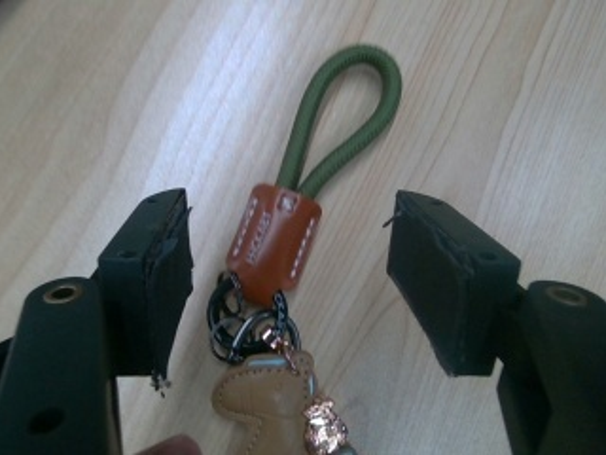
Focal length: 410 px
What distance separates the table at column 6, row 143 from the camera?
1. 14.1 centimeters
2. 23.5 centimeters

1.

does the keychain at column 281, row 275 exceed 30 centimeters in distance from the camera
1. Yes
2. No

2.

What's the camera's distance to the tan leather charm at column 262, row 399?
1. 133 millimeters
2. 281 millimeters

1.

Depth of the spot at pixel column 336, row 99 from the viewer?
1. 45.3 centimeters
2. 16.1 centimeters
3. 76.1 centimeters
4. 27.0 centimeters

2.

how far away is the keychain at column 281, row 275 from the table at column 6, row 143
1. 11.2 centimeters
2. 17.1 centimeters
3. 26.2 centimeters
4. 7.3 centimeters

1.

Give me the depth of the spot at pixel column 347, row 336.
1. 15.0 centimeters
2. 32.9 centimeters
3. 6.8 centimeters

1.

